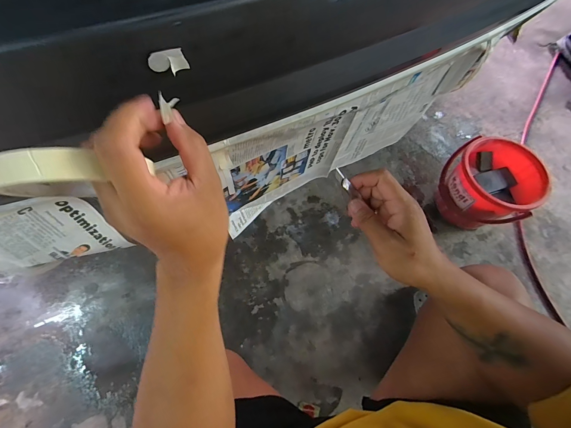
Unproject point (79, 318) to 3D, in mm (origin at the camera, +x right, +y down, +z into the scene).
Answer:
(-592, 300, 818)

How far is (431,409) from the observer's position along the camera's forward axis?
34.8 centimetres

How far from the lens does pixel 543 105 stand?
4.299 feet

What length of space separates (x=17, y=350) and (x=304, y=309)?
0.802 metres

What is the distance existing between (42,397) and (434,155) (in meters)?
1.445

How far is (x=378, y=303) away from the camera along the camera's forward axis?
0.857 m

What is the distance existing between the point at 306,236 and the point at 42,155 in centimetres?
82.2

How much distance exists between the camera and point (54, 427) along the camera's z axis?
0.716 metres

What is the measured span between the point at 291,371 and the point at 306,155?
593mm

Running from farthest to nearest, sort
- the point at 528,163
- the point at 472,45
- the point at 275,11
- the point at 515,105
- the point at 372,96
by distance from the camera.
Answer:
the point at 515,105 → the point at 528,163 → the point at 472,45 → the point at 372,96 → the point at 275,11

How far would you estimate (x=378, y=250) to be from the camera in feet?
1.010

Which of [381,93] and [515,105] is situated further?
[515,105]

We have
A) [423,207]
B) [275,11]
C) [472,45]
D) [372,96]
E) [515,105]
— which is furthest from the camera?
[515,105]

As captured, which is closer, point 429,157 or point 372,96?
point 372,96

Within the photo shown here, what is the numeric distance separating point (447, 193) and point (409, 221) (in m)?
0.732

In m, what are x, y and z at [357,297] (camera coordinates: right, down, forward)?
(0.220, 0.256, 0.875)

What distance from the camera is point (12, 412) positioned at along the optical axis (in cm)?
72.2

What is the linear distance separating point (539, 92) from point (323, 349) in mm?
1566

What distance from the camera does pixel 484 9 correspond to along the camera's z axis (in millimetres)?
727

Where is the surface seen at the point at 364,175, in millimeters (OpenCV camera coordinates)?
(88, -43, 318)

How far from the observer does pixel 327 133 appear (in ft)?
1.660

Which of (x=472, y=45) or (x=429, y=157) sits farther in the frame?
(x=429, y=157)

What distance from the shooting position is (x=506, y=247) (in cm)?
96.3
